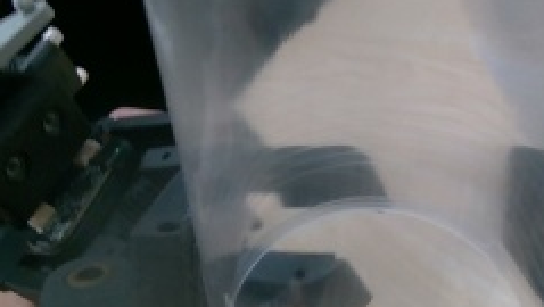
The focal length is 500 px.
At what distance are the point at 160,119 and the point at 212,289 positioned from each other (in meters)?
0.130

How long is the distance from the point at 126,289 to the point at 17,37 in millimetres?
108

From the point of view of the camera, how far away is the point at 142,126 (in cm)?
19.6

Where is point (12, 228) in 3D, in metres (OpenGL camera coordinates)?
(-0.085, -0.025, -0.175)

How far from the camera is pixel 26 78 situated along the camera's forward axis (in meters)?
0.161

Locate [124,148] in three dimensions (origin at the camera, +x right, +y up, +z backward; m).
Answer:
(-0.053, 0.002, -0.189)

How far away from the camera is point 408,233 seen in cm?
6.7

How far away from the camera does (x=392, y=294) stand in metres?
0.070

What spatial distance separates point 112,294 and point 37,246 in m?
0.117

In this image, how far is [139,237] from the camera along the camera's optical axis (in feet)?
0.251

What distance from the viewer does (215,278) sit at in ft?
0.260

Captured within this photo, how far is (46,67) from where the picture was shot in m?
0.166

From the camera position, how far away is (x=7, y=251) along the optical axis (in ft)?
0.572

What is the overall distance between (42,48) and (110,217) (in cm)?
6.0
